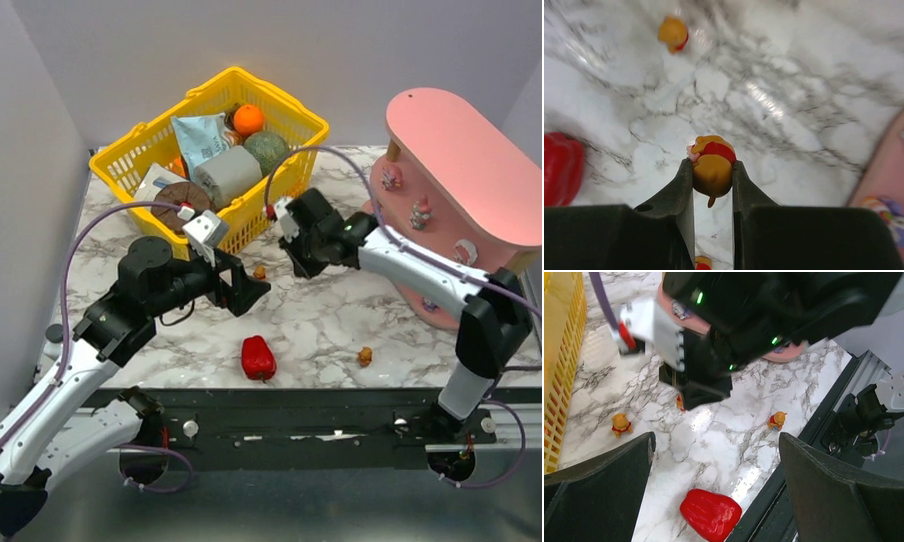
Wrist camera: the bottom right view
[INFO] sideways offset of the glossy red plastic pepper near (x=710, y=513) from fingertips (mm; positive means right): -16
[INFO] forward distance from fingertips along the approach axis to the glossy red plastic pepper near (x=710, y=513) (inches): 0.3
